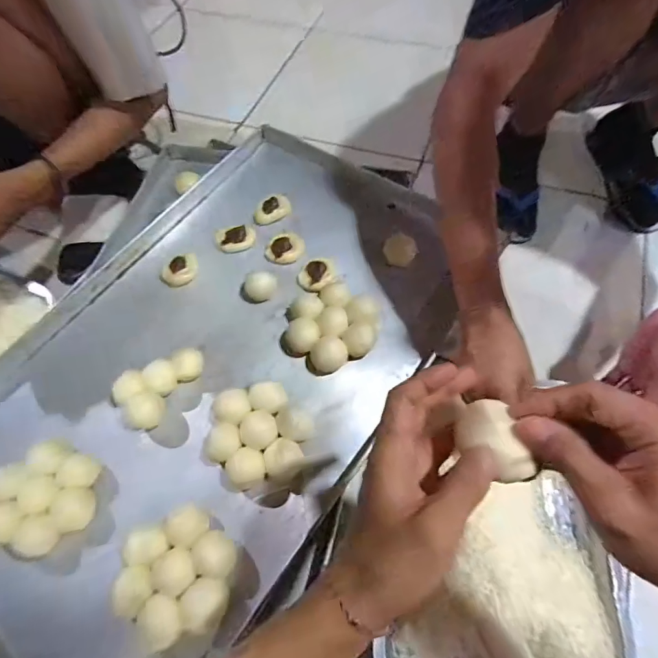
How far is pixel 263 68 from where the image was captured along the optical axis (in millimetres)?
1116

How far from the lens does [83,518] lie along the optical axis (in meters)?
0.458

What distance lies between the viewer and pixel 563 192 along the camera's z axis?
0.741 metres

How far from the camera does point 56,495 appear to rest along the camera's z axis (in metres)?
0.456

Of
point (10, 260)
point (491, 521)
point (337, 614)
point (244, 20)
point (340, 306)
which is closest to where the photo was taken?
point (337, 614)

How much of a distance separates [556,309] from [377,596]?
1.866 ft

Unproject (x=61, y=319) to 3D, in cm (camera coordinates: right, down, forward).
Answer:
(-36.3, -1.3, 56.9)

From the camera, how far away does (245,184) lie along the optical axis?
2.292ft

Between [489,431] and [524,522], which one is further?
[524,522]

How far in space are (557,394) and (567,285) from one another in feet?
1.607

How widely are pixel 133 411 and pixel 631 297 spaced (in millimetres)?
715

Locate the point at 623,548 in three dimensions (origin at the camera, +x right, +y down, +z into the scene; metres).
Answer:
(0.149, 0.112, 0.213)

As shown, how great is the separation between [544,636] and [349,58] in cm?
115.0

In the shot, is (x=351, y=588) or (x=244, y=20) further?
(x=244, y=20)

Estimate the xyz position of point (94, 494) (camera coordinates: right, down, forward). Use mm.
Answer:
(-261, 185, 469)

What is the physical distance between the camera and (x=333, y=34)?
1.002 m

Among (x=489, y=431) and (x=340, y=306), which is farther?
(x=340, y=306)

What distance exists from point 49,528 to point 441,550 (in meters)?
0.432

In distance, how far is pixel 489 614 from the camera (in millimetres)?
406

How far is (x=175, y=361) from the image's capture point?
0.532 metres

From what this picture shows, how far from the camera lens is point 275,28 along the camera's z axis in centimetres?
105.2

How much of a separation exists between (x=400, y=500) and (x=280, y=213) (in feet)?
1.648

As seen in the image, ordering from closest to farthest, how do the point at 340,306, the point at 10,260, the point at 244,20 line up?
the point at 340,306 < the point at 10,260 < the point at 244,20
